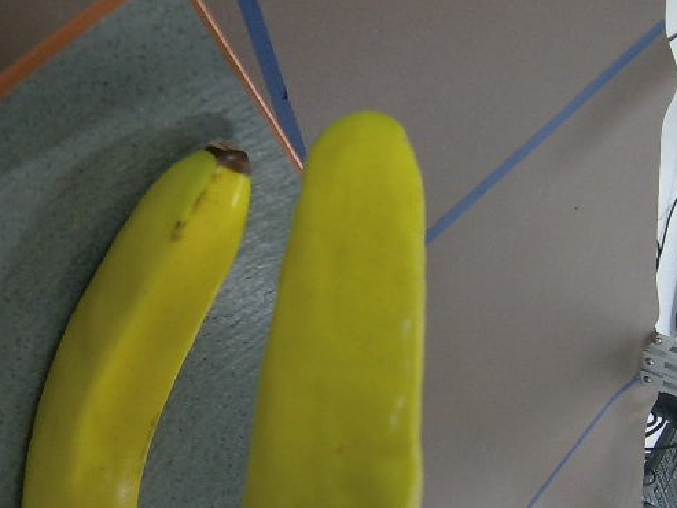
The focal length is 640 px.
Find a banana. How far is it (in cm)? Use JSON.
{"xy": [335, 460], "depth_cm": 12.4}
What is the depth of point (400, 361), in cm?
13.1
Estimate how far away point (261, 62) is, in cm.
29.0
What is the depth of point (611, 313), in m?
0.65
